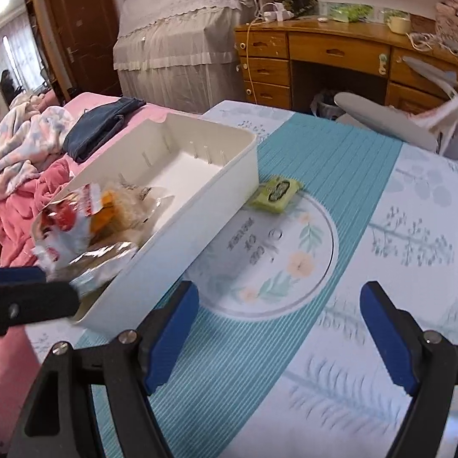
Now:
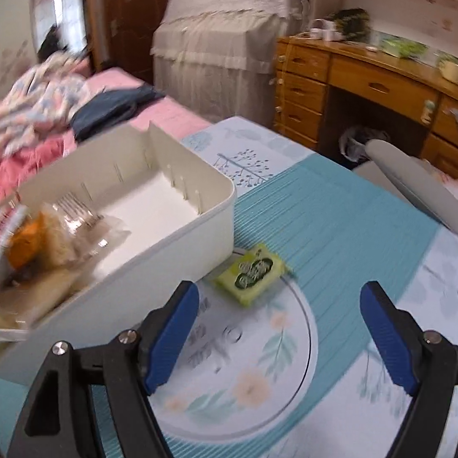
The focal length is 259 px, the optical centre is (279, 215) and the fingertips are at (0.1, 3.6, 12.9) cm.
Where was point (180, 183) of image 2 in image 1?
[204, 151]
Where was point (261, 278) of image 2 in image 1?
[285, 192]
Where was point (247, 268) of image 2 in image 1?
[274, 189]
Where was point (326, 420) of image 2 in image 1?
[357, 275]
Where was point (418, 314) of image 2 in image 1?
[400, 198]
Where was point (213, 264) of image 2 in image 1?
[248, 193]
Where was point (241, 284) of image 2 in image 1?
[272, 199]
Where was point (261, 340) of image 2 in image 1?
[296, 232]
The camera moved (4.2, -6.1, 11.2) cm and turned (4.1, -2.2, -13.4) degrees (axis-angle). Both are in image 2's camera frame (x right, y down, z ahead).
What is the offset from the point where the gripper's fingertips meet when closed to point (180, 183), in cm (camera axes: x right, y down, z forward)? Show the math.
Same point in image 1: (204, 151)
Lens distortion: small
Corrected for the turn = (204, 151) rotated by (-4.1, 2.2, 13.4) degrees = (230, 157)
Shift in x = 230 - 180 = 50 px
Pixels from centre = 230 - 279 = -49 px
Depth = (focal length * move right - pixels from centre * move ahead) / shift = (259 * 4.2 - (-49) * 11.2) / 50 = (1087.8 - (-548.8)) / 50 = 1636.6 / 50 = 32.7 cm
Right of the camera: about -13.3 cm
Down from the camera: about -4.3 cm
From the fingertips = (right, down, depth) - fingertips = (-13.3, -4.3, 32.7) - (0.1, 3.6, 12.9) = (-13.4, -7.9, 19.8) cm
Between the fingers? no
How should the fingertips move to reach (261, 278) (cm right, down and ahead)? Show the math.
Same point in image 1: (285, 192)
Lens distortion: small
Corrected for the turn = (285, 192) rotated by (-4.1, 2.2, 13.4) degrees = (298, 214)
Shift in y = 214 - 278 = -64 px
Pixels from centre = 214 - 215 = -1 px
Depth = (focal length * move down - pixels from centre * move ahead) / shift = (259 * (-6.1) - (-1) * 11.2) / (-64) = (-1579.9 - (-11.2)) / (-64) = -1568.7 / (-64) = 24.5 cm
Right of the camera: about -1.8 cm
Down from the camera: about 6.1 cm
From the fingertips = (right, down, depth) - fingertips = (-1.8, 6.1, 24.5) - (0.1, 3.6, 12.9) = (-1.9, 2.5, 11.6) cm
Between the fingers? no
